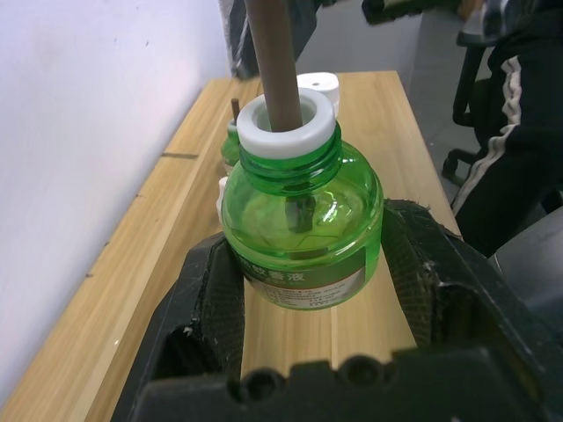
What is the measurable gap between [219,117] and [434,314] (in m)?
0.406

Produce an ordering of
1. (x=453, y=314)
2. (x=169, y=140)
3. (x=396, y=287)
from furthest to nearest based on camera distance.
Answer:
(x=169, y=140) → (x=396, y=287) → (x=453, y=314)

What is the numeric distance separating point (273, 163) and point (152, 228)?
0.228m

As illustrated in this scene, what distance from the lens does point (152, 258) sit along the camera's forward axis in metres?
0.253

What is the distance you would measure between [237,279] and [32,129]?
0.669 ft

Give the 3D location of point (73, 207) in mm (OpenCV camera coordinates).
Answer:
(-158, -2, 260)

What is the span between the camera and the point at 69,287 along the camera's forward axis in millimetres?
261

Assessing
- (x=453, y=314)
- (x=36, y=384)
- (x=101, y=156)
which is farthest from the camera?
(x=101, y=156)

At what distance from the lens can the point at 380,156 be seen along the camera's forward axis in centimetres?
36.2

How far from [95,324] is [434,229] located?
0.689 feet

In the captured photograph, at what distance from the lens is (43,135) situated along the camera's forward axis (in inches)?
8.94

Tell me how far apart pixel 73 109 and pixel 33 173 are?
0.059 meters

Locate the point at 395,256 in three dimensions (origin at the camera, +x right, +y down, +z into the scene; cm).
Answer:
(2.8, 1.2, 8.7)

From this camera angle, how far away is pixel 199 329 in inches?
2.51

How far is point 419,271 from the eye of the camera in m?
0.071

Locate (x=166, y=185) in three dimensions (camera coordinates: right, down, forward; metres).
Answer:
(-0.108, -0.023, 0.323)

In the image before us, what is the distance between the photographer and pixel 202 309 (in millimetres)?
67

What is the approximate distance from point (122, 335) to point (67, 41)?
20.3 cm

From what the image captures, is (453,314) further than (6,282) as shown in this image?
No

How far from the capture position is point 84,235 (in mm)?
274

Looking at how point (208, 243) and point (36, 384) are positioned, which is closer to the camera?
point (208, 243)

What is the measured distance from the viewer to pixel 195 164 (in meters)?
0.351
